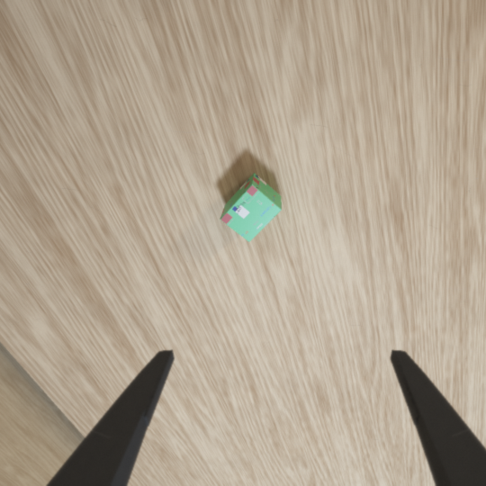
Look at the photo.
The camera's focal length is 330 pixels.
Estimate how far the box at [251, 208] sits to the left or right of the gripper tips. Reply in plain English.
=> The lateral move that lines the hand up with the box at [251, 208] is 4.0 cm left.
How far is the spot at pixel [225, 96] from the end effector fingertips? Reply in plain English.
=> The Euclidean distance from the gripper fingertips to the spot at pixel [225, 96] is 34.7 cm.
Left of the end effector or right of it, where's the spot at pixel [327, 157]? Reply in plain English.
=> Compared with the jaws, the spot at pixel [327, 157] is off to the right.
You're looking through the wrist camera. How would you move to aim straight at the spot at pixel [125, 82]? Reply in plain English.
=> To face the spot at pixel [125, 82] head-on, the hand should translate 18.2 cm left and 9.3 cm up.
